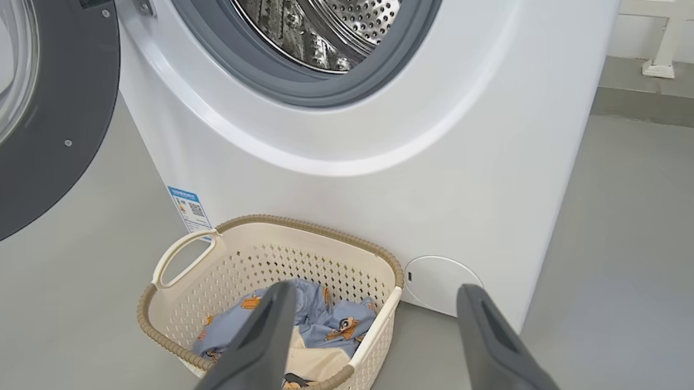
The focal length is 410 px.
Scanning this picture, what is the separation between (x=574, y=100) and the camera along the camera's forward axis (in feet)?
1.01

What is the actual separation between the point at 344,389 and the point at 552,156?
0.28m

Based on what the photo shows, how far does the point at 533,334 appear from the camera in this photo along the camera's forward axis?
1.681 ft

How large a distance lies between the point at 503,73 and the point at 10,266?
87.8 centimetres

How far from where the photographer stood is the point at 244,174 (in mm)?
554

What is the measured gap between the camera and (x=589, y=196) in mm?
738

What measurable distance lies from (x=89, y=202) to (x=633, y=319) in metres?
1.02

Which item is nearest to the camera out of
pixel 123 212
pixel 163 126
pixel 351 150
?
pixel 351 150

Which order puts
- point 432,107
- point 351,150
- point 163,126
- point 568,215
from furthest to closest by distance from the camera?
1. point 568,215
2. point 163,126
3. point 351,150
4. point 432,107

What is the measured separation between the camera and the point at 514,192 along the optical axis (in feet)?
1.24

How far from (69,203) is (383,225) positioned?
762 millimetres

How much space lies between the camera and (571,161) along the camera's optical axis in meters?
0.33

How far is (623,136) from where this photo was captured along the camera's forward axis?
35.62 inches

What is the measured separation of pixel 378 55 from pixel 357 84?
0.04 metres

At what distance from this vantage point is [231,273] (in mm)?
574

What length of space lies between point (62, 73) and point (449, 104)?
38.6 centimetres

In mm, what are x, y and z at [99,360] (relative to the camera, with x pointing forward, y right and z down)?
(558, -342, 229)

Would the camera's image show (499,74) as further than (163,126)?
No

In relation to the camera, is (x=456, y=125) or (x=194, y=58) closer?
(x=456, y=125)

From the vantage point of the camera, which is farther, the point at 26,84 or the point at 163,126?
the point at 163,126

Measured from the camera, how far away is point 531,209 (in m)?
0.38

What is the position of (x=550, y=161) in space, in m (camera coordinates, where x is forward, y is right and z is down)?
(0.342, 0.171, -0.028)

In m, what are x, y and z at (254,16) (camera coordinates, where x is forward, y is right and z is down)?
(0.499, -0.107, -0.208)
